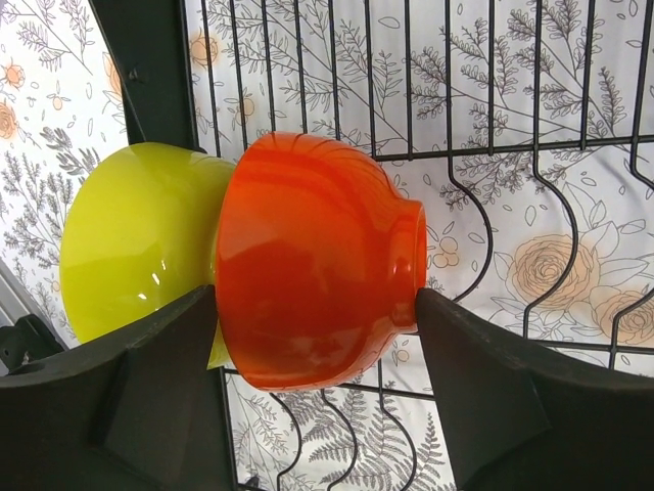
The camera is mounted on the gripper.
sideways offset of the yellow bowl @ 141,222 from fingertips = Left by 6.3 cm
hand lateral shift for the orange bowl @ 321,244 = Right by 0.2 cm
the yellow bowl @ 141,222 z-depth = 14.5 cm
